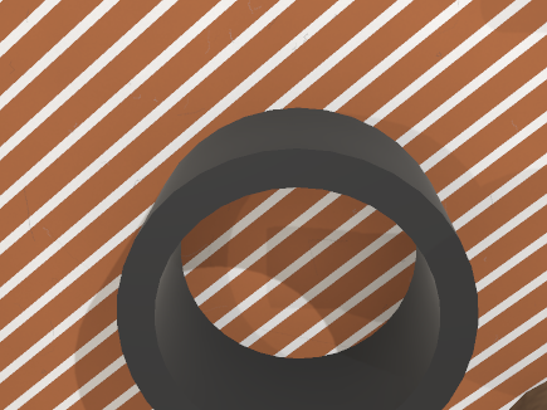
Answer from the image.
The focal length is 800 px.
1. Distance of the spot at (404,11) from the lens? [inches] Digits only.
9.1
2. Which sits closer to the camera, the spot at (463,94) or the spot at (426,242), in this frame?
spot at (426,242)
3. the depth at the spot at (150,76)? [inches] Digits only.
9.5
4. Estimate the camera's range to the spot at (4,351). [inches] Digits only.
10.8
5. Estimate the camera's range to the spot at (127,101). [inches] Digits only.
9.6
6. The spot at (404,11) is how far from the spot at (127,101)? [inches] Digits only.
3.4
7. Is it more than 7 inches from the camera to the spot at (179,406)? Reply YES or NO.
YES
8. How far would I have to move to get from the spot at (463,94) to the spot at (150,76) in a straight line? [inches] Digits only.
3.7
